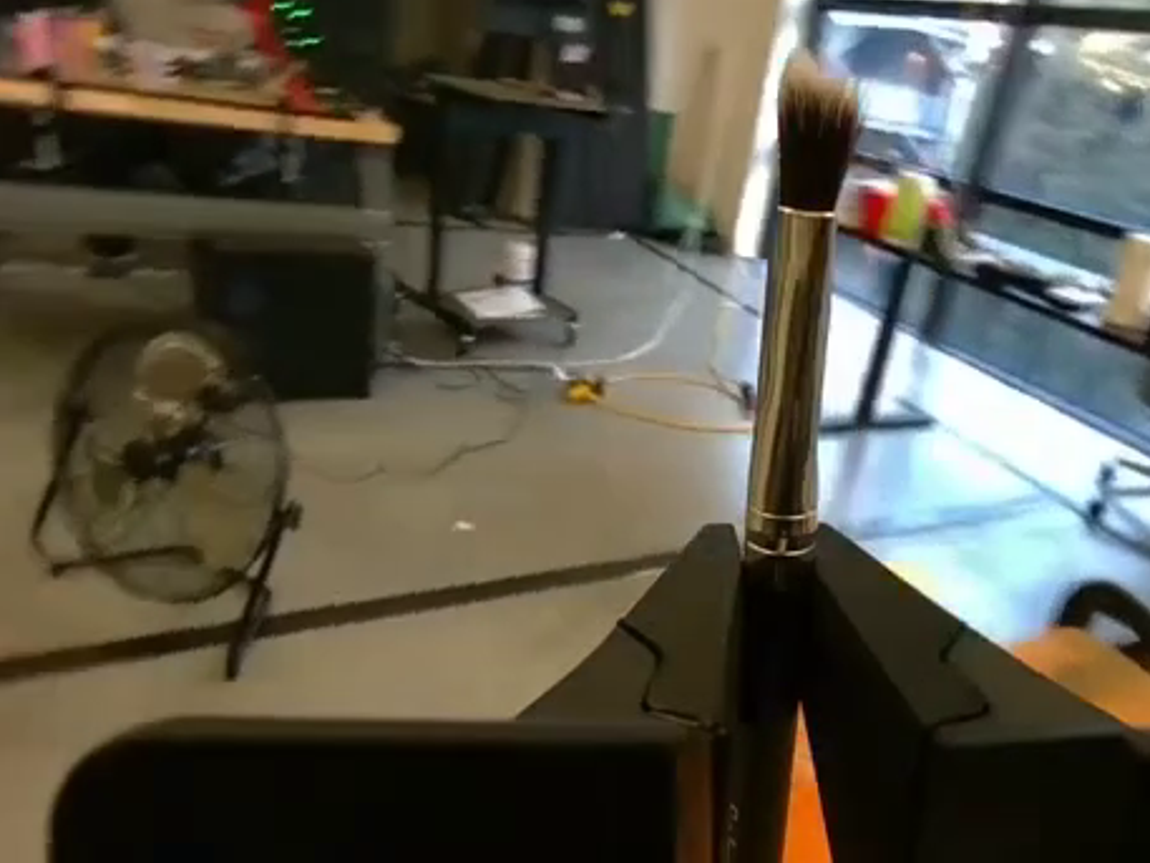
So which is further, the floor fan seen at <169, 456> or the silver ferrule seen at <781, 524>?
floor fan
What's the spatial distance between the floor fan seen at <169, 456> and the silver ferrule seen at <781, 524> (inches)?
68.8
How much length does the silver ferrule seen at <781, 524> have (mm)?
36
